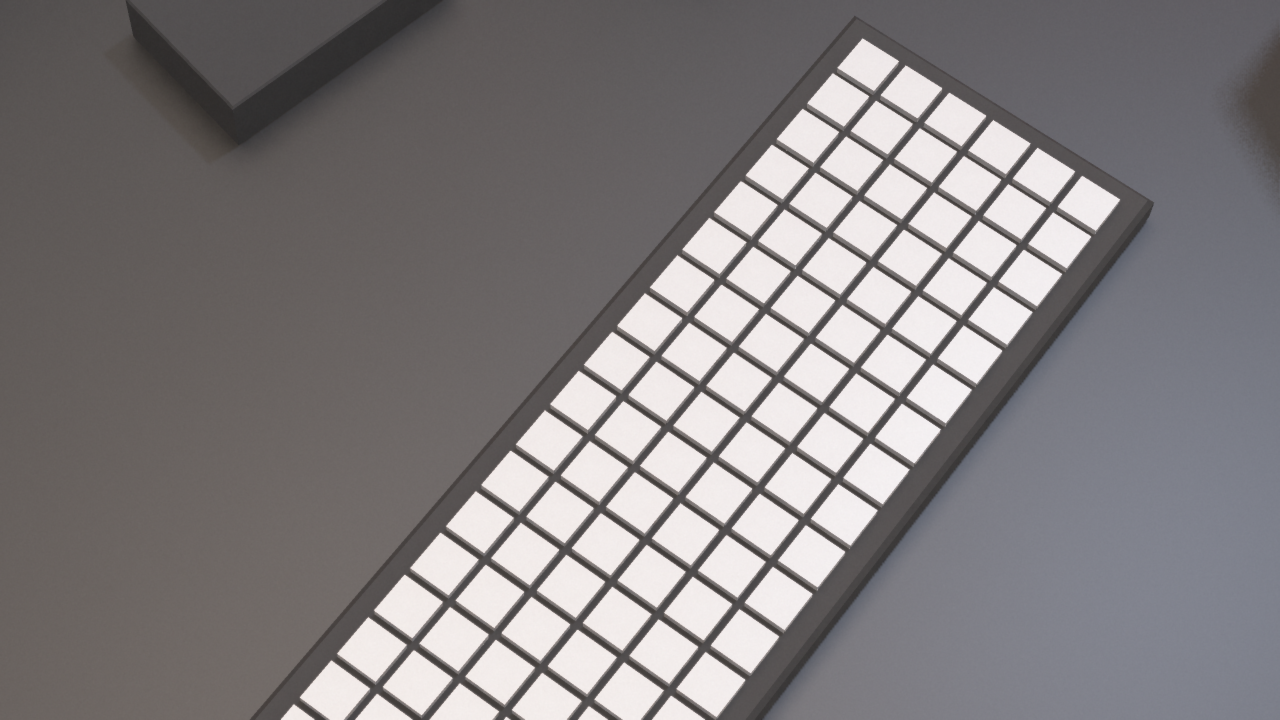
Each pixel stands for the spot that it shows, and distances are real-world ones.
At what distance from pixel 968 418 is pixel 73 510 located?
0.305 metres

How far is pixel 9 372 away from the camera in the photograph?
1036 mm

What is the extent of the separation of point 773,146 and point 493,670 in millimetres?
222

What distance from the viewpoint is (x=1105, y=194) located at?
3.485 ft

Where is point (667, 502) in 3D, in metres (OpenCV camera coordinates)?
(0.009, 0.048, 1.002)

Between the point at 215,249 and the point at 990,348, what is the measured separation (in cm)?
27.5

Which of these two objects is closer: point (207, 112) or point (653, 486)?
point (653, 486)

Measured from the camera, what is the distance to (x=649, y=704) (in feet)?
3.179

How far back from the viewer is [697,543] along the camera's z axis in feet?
3.266

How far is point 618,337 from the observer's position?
1030mm

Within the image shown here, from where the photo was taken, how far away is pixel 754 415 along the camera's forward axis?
1018 millimetres

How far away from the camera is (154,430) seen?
1.027 meters

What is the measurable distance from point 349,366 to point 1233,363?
30.9 centimetres

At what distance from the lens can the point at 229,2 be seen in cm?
107.8

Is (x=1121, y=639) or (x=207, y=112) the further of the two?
(x=207, y=112)

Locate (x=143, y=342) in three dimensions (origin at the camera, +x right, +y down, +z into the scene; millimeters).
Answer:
(-173, -6, 1043)

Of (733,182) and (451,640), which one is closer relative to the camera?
(451,640)
